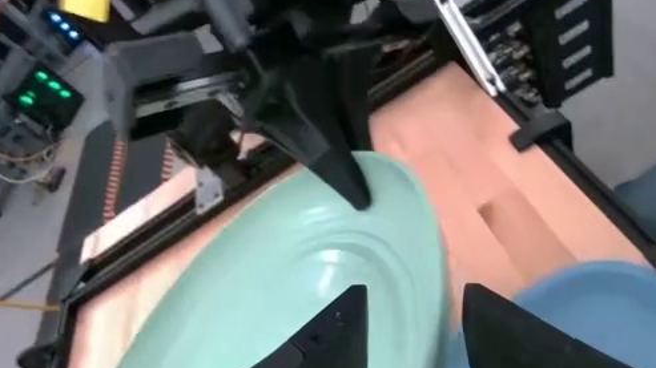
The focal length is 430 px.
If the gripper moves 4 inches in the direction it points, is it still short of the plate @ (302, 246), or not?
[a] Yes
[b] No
[a] Yes
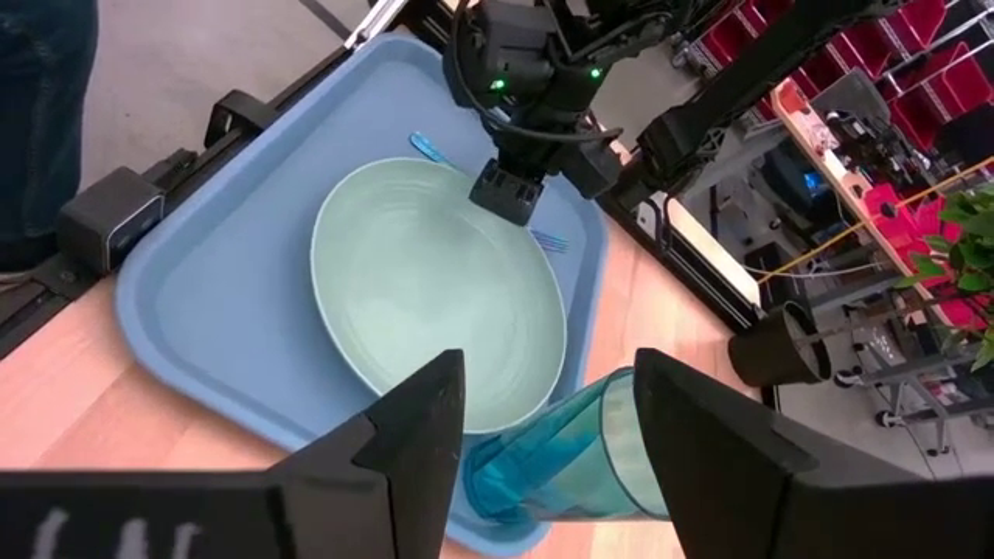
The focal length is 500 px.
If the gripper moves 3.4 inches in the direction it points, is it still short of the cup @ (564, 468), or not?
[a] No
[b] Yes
[b] Yes
